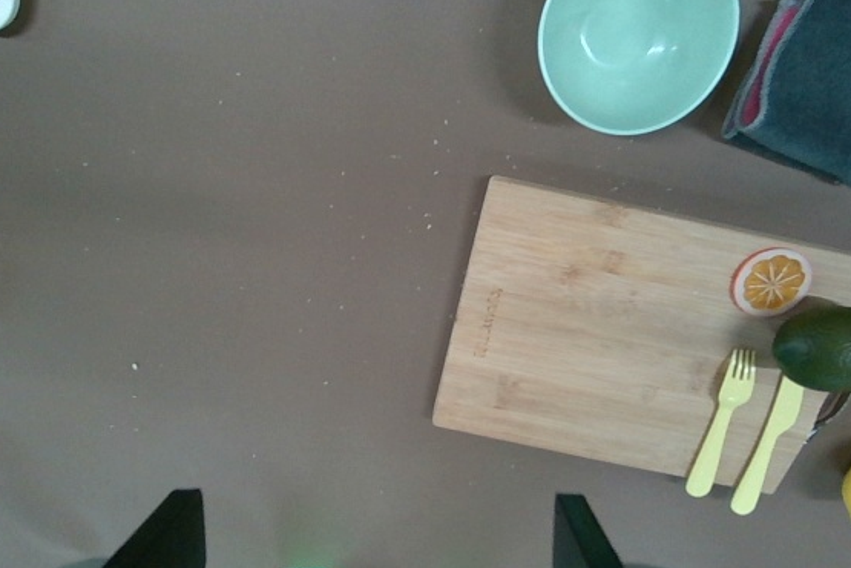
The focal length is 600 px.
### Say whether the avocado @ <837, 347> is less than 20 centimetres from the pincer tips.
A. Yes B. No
B.

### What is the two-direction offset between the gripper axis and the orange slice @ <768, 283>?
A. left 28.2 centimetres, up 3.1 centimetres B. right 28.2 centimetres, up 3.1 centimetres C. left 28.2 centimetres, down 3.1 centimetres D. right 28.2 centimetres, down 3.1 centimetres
B.

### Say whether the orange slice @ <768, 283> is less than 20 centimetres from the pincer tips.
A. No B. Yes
A.

